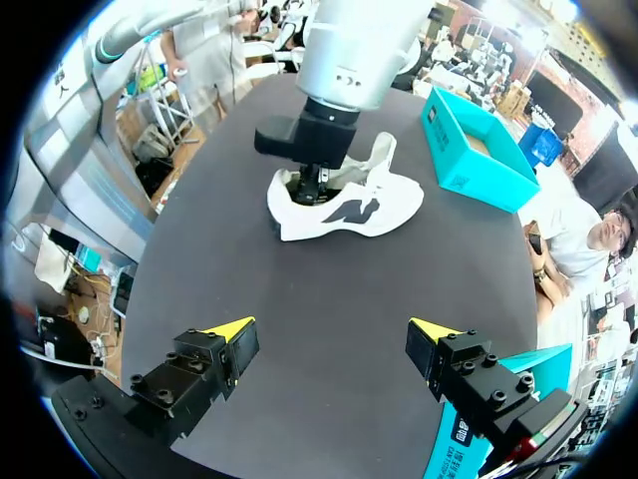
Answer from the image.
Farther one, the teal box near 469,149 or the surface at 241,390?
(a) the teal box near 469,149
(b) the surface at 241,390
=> (a)
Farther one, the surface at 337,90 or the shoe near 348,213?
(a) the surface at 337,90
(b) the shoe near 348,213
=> (b)
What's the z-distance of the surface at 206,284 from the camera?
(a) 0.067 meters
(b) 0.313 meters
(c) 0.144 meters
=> (b)
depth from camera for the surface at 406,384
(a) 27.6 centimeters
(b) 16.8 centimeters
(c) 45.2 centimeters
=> (a)
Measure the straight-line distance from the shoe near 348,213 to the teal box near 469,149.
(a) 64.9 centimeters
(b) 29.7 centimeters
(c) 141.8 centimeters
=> (b)
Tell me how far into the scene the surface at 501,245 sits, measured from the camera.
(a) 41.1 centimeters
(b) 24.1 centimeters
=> (a)
